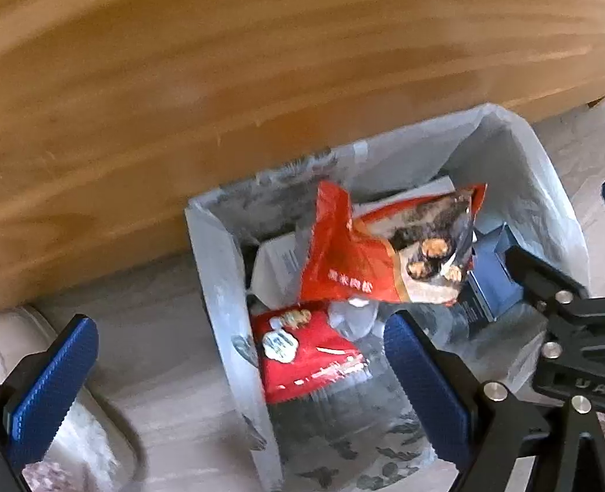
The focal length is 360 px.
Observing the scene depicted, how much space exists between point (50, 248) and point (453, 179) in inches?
13.59

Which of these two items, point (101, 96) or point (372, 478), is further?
point (372, 478)

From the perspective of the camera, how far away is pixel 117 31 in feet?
0.227

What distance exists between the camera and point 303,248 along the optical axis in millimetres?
296

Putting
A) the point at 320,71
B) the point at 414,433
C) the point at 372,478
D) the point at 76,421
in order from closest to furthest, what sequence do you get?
the point at 320,71
the point at 372,478
the point at 414,433
the point at 76,421

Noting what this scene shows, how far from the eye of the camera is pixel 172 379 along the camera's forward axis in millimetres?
350

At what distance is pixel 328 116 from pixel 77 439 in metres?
0.324

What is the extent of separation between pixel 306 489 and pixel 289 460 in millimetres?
42

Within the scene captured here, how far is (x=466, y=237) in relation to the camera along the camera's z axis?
0.238 m

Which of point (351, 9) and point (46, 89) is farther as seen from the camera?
point (351, 9)

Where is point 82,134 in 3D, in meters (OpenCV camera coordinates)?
(-0.074, -0.038, 0.101)

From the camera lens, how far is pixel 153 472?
0.323 meters

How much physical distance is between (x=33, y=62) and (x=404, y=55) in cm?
14.0

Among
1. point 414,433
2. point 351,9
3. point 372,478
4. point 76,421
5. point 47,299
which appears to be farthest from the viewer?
point 47,299

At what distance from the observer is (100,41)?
69 millimetres

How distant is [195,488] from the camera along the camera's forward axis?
32.6cm

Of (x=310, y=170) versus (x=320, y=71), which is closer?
(x=320, y=71)

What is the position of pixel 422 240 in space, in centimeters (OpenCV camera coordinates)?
(8.4, -0.3, 24.0)

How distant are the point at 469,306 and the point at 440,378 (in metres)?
0.217

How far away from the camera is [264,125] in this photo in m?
0.150

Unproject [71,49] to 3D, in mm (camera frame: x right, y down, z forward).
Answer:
(-56, -50, 66)

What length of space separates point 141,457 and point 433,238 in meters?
0.369

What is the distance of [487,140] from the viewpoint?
26.6 centimetres
